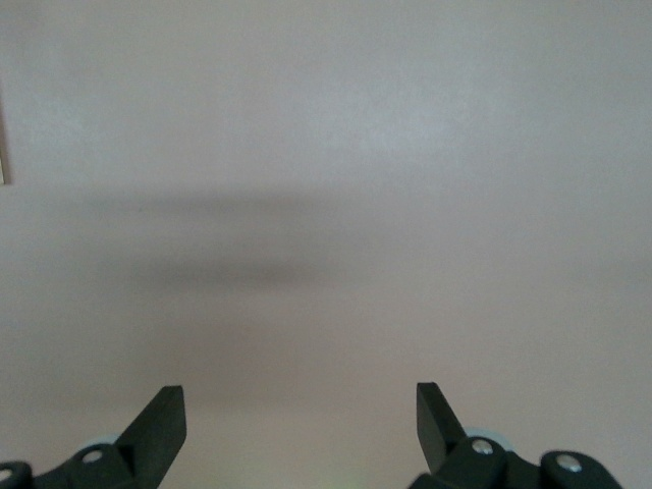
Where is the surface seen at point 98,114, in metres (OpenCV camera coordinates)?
(-0.309, -0.177, 0.524)

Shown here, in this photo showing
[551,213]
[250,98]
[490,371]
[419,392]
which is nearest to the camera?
[419,392]

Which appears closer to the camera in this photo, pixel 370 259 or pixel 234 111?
pixel 234 111

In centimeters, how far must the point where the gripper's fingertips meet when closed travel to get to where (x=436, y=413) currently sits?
6.0

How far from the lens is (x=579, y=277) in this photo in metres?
0.573

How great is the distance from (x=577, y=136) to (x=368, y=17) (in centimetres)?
32.1

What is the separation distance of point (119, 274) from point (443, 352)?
19.58 inches

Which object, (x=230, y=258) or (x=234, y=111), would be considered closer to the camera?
(x=234, y=111)

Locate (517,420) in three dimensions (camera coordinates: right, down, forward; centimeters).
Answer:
(30.2, 27.9, 62.6)

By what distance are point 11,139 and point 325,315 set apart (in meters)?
0.497

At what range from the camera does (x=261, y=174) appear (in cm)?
54.2

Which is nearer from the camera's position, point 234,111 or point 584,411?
point 234,111

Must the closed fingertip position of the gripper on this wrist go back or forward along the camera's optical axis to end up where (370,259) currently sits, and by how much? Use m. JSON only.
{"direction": "forward", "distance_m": 0.405}

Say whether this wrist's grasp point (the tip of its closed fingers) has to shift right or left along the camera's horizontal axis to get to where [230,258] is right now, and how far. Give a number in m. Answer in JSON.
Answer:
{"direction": "left", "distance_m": 0.130}

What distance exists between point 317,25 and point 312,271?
32.6 centimetres

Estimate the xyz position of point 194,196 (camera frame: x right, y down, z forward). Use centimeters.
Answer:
(-18.7, -7.0, 54.9)

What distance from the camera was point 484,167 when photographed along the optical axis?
0.539 metres

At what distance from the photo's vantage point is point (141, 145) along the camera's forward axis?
1.750ft

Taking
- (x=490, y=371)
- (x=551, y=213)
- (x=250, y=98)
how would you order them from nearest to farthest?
(x=250, y=98)
(x=551, y=213)
(x=490, y=371)

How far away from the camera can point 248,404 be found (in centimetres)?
62.0

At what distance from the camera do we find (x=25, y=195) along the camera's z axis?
54.8 centimetres

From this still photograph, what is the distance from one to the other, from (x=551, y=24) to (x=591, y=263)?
1.083 feet

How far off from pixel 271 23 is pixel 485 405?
0.637m

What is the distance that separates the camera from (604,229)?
21.96 inches

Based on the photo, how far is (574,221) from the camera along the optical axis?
556 mm

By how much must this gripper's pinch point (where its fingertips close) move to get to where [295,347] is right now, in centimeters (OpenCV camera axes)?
(-3.9, 9.5, 43.6)

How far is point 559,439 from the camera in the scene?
0.634 m
